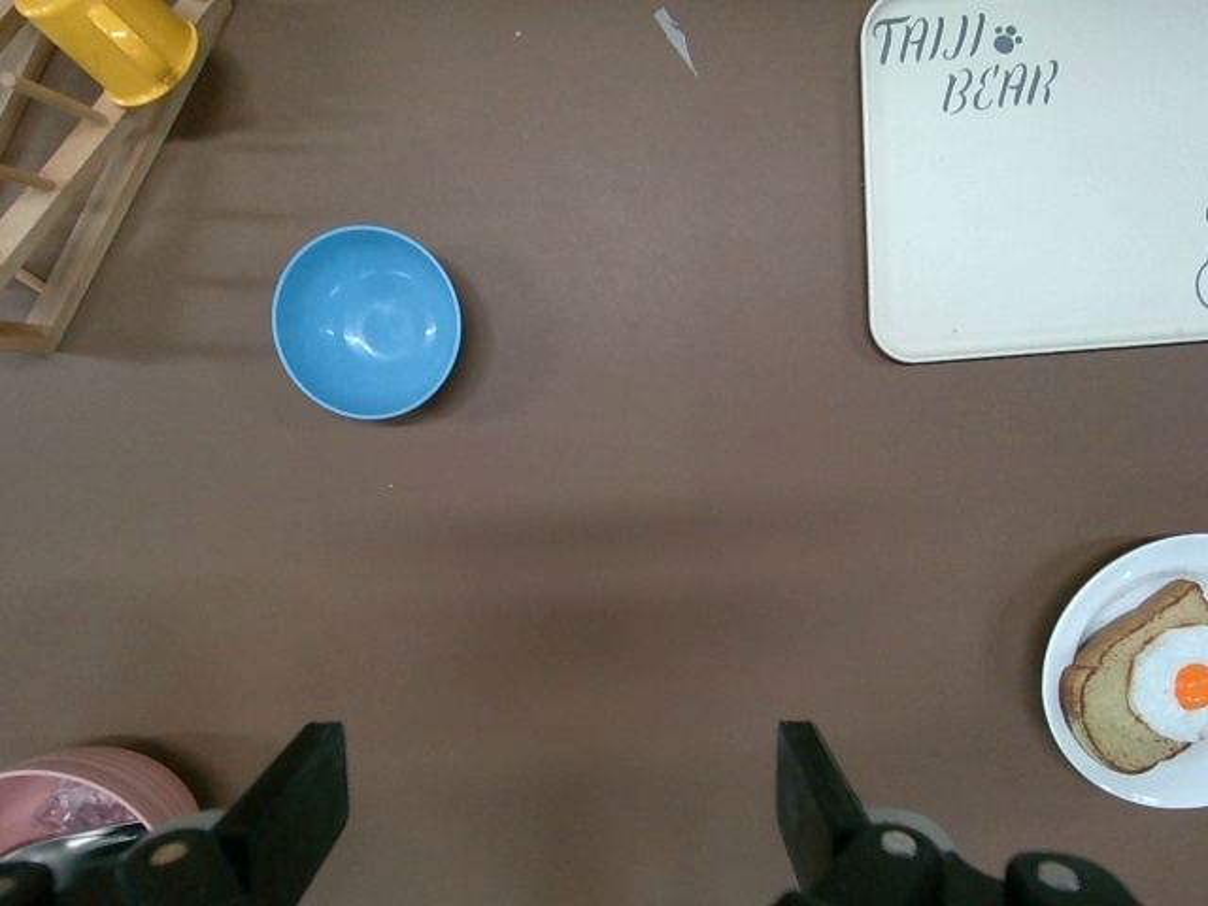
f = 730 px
Cutting the print down the middle and keeping only the left piece, would you still have most of the plate located at column 1176, row 784? No
On which side should I place a label so it sits over the blue bowl located at column 367, row 312, right or left? Left
With the camera held level facing north, which way from centre lies the blue bowl located at column 367, row 312, east or west? West
To move the egg located at column 1167, row 680 closer to the middle of the picture, which way would it have to go, left or right? Left
